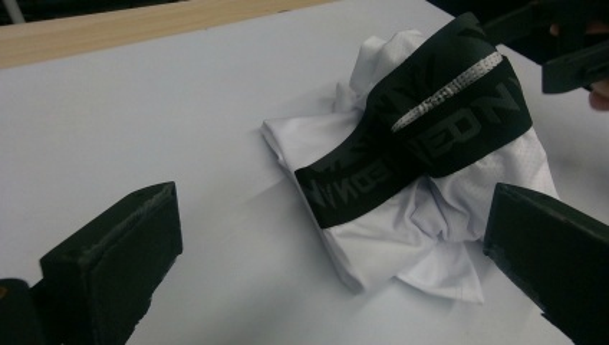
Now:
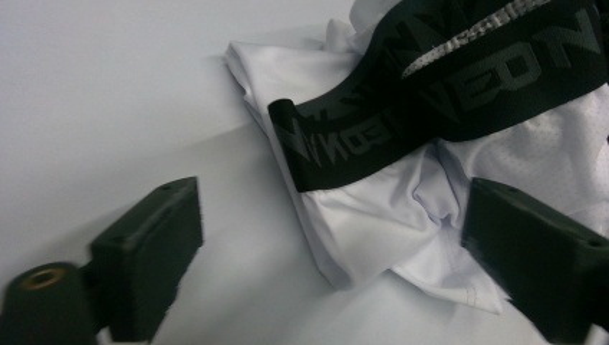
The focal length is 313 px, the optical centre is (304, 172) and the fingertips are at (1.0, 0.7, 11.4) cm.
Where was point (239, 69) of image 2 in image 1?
[272, 140]
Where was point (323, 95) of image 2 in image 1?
[336, 148]
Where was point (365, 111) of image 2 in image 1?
[369, 156]
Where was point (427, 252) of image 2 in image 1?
[426, 261]
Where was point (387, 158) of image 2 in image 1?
[389, 192]
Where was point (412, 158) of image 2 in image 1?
[408, 190]
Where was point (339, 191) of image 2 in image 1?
[351, 224]
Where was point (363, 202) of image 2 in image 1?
[370, 230]
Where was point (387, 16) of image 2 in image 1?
[374, 88]
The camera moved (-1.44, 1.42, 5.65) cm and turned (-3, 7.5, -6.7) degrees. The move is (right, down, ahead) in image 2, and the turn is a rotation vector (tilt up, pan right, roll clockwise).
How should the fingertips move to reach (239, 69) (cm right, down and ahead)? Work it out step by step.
Match in image 1: (272, 140)
Lens distortion: small
Corrected for the turn = (272, 140) rotated by (3, -7.5, 6.7) degrees = (235, 116)
Shift in y = 116 - 69 = 47 px
Pixels from centre = 116 - 172 = -56 px
Depth = (focal length × move down - pixels from centre × move ahead) / shift = (313 × 1.42 - (-56) × 5.65) / 47 = (444.46 - (-316.4)) / 47 = 760.86 / 47 = 16.2 cm
Right of the camera = (x - centre x) × depth / focal length = (239 - 304) × 16.2 / 313 = -3.4 cm
Down from the camera = (y - centre y) × depth / focal length = (69 - 172) × 16.2 / 313 = -5.3 cm
From the fingertips = (right, down, depth) - fingertips = (-3.4, -5.3, 16.2) - (1.0, 0.7, 11.4) = (-4.4, -6.0, 4.8) cm
Between the fingers? no
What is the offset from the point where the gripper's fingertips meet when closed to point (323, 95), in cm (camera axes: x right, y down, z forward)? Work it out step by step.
Match in image 1: (336, 148)
Lens distortion: small
Corrected for the turn = (336, 148) rotated by (3, -7.5, 6.7) degrees = (299, 133)
Shift in y = 133 - 95 = 38 px
Pixels from centre = 133 - 172 = -39 px
Depth = (focal length × move down - pixels from centre × move ahead) / shift = (313 × 1.42 - (-39) × 5.65) / 38 = (444.46 - (-220.35)) / 38 = 664.81 / 38 = 17.5 cm
Right of the camera = (x - centre x) × depth / focal length = (323 - 304) × 17.5 / 313 = 1.1 cm
Down from the camera = (y - centre y) × depth / focal length = (95 - 172) × 17.5 / 313 = -4.3 cm
From the fingertips = (right, down, depth) - fingertips = (1.1, -4.3, 17.5) - (1.0, 0.7, 11.4) = (0.1, -5.0, 6.1) cm
Between the fingers? no
